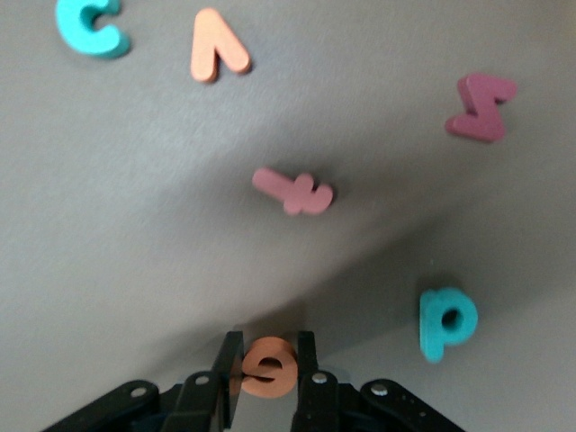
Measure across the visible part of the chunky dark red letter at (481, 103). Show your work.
True size ≈ 2.6 cm
Opposite edges: (472, 139), (490, 75)
Size in pixels = √((490 - 472)² + (139 - 75)²) = 66 px
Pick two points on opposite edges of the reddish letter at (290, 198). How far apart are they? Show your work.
True size ≈ 1.4 cm
Opposite edges: (289, 214), (293, 180)
Size in pixels = √((293 - 289)² + (214 - 180)²) = 34 px
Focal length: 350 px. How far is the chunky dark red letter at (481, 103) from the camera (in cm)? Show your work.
Distance from the camera = focal length · true size / size in pixels = 350 · 2.6 / 66 = 13.8 cm
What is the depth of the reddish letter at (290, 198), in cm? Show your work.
Distance from the camera = focal length · true size / size in pixels = 350 · 1.4 / 34 = 14.4 cm
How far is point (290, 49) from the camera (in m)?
0.14
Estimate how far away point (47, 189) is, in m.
0.15
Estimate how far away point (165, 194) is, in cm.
14.9
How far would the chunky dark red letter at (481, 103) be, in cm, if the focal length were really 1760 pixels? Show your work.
Distance from the camera = focal length · true size / size in pixels = 1760 · 2.6 / 66 = 69.3 cm
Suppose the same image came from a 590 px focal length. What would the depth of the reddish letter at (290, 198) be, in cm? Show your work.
Distance from the camera = focal length · true size / size in pixels = 590 · 1.4 / 34 = 24.3 cm
